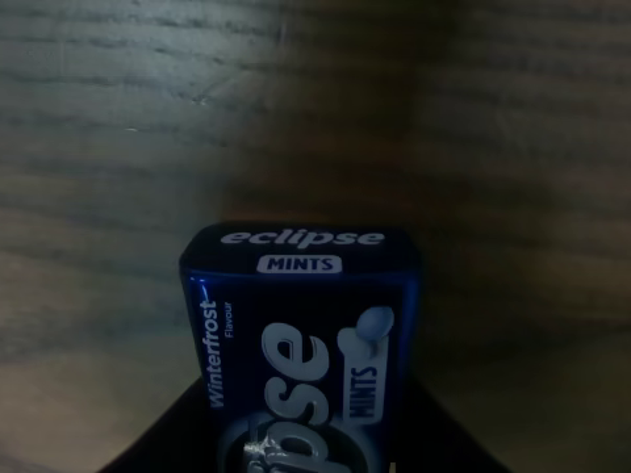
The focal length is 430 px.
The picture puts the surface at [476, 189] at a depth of 8.2 cm.
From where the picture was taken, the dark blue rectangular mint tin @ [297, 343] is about 6.6 cm away.
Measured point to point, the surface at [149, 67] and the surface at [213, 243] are 3.4 cm apart.
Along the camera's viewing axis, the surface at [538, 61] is 7.4 cm out.
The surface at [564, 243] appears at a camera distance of 8.6 cm.
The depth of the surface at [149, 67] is 7.7 cm.
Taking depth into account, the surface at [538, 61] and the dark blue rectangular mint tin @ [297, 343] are 6.3 cm apart.
